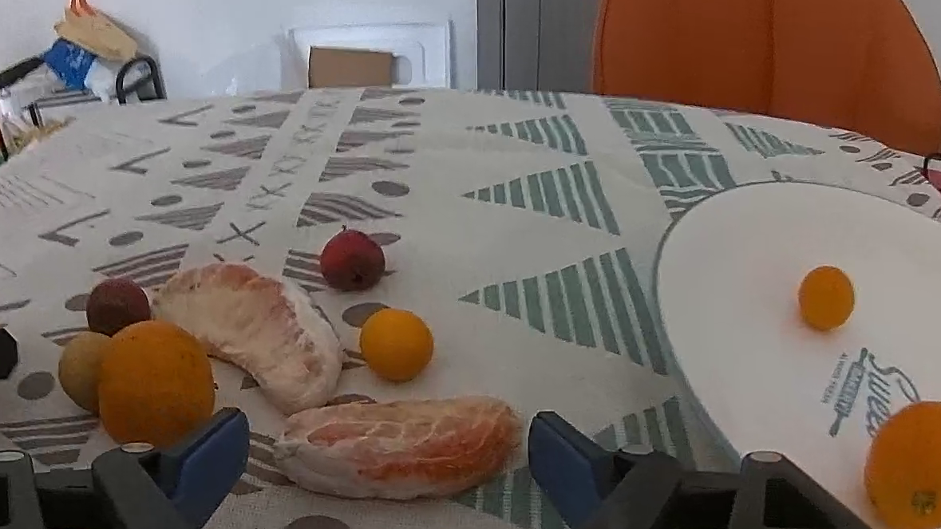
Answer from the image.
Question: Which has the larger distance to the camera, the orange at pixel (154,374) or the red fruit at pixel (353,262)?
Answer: The red fruit

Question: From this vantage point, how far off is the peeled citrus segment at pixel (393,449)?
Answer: 14.8 cm

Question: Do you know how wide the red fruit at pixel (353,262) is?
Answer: 2.4 cm

